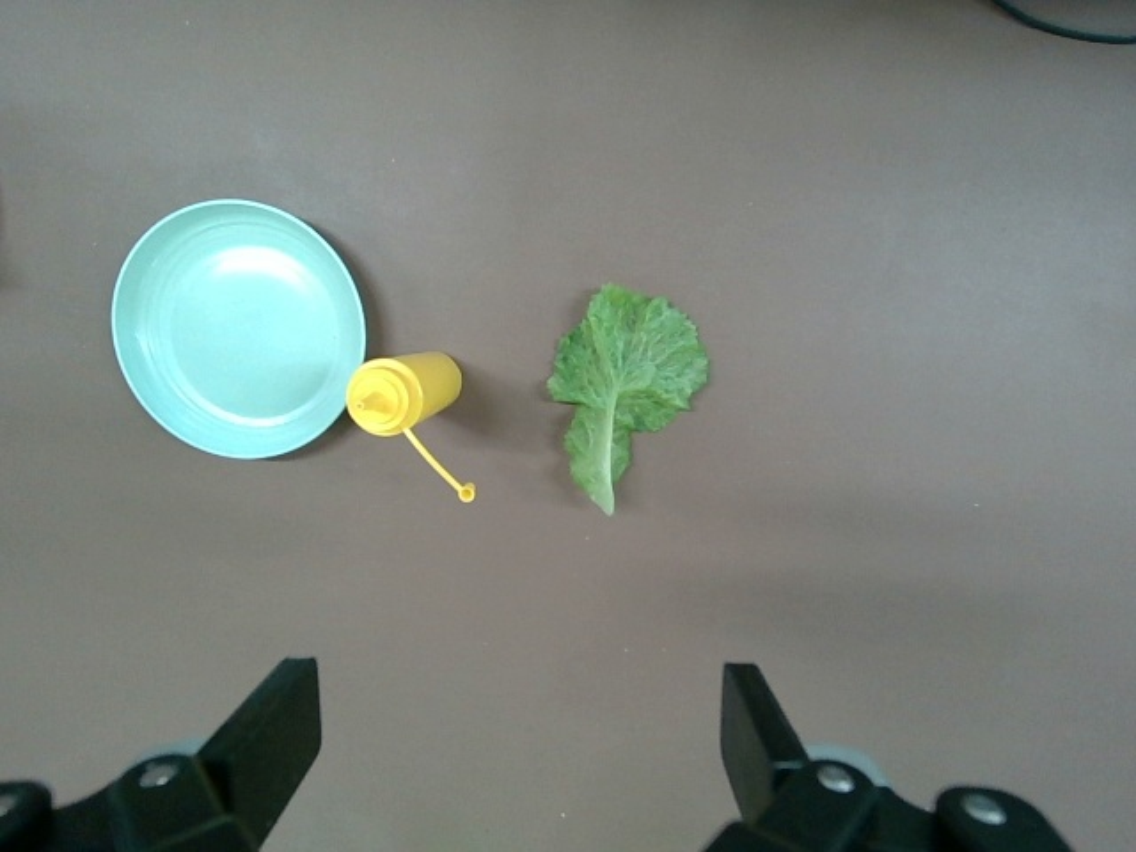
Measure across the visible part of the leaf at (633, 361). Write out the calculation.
Actual size ≈ 13.8 cm
Opposite edges: (568, 451), (672, 308)
Size in pixels = sqrt((672 - 568)^2 + (451 - 308)^2) = 177 px
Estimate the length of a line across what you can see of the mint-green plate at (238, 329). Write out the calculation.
Actual size ≈ 19.9 cm
Opposite edges: (190, 445), (282, 212)
Size in pixels = sqrt((282 - 190)^2 + (445 - 212)^2) = 251 px
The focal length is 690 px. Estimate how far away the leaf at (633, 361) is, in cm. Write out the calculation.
Depth = focal length * actual size / size in pixels = 690 * 13.8 / 177 = 53.8 cm
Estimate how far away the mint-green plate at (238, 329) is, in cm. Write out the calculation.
Depth = focal length * actual size / size in pixels = 690 * 19.9 / 251 = 54.7 cm
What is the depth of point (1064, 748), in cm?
59.0
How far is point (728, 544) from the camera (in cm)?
57.0
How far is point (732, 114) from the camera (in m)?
0.517
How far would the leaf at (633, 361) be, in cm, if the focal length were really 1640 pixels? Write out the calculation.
Depth = focal length * actual size / size in pixels = 1640 * 13.8 / 177 = 127.9 cm
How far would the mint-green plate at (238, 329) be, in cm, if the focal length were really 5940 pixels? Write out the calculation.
Depth = focal length * actual size / size in pixels = 5940 * 19.9 / 251 = 470.9 cm
